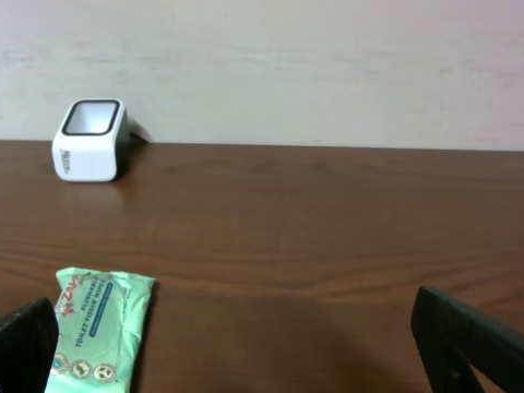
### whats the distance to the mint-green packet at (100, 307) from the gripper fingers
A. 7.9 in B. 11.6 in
A. 7.9 in

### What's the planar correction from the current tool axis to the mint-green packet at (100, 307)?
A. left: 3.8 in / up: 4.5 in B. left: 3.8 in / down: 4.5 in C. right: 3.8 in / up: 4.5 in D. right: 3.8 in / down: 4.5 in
B. left: 3.8 in / down: 4.5 in

